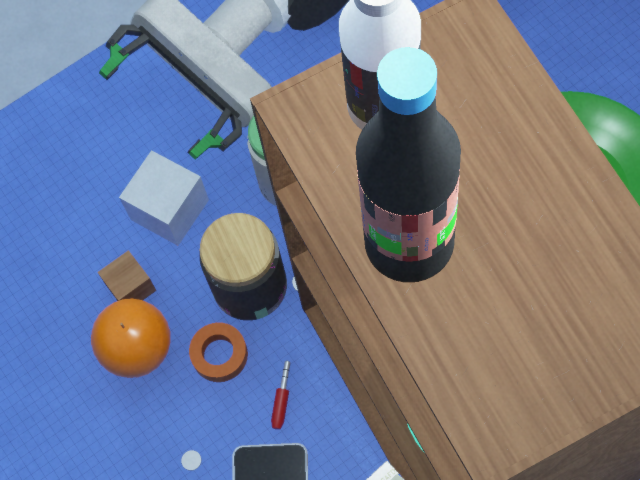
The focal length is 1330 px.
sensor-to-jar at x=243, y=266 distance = 1.26m.
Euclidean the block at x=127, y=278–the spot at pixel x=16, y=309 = 0.13m.
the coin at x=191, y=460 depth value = 1.31m.
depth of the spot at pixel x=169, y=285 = 1.38m.
